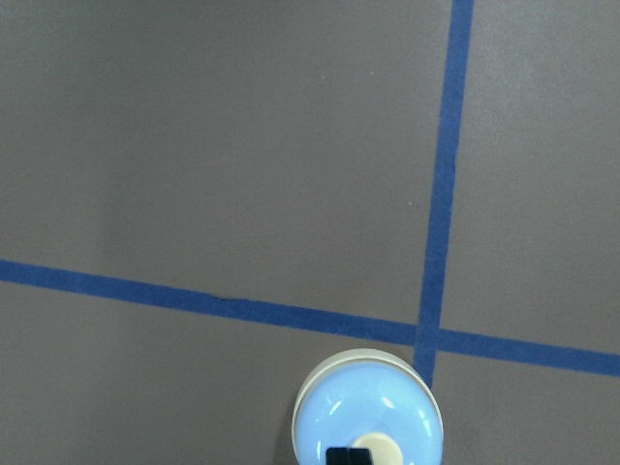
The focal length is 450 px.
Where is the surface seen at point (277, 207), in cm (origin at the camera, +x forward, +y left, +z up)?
(20.9, 1.5, 1.1)

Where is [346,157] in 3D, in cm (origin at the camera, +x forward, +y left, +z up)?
(20.9, -1.7, 3.4)

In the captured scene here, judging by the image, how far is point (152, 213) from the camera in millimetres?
212

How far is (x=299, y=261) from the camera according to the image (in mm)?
207

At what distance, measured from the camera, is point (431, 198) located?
0.21m

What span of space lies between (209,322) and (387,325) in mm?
82

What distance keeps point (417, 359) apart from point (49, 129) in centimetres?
20.6

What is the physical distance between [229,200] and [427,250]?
3.75 inches

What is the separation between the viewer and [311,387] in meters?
0.19

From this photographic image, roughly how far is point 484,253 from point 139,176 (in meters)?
0.17

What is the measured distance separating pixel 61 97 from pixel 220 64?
0.262 ft

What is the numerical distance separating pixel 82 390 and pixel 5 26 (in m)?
0.18

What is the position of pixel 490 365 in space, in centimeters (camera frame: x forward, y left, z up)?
(20.0, -8.1, -6.0)

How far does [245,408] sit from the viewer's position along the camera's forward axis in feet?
0.67

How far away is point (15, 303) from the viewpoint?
0.699 ft

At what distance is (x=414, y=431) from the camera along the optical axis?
0.560ft

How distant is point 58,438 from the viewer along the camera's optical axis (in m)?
0.21

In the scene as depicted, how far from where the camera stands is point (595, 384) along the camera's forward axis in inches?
7.77
